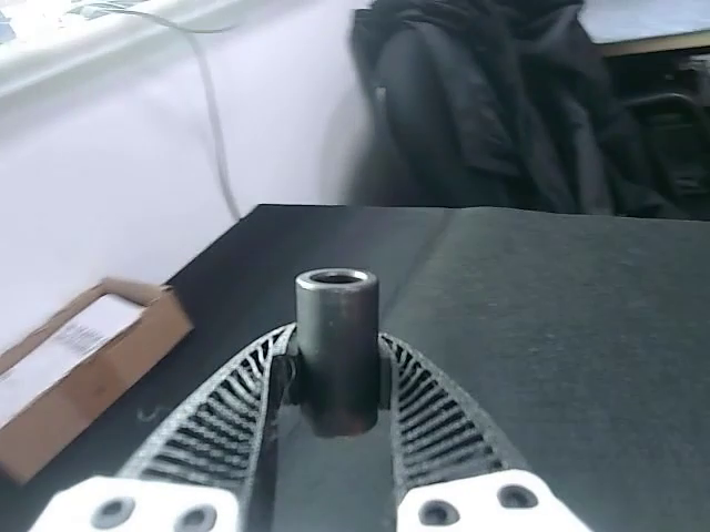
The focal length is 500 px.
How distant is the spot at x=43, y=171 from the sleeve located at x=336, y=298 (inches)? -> 19.4
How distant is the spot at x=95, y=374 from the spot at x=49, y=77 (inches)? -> 11.5
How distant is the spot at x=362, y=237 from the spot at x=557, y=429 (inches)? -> 11.0
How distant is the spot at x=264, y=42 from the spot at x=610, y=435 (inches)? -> 24.6
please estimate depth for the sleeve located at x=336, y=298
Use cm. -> 11.5
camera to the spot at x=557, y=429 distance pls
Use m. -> 0.300
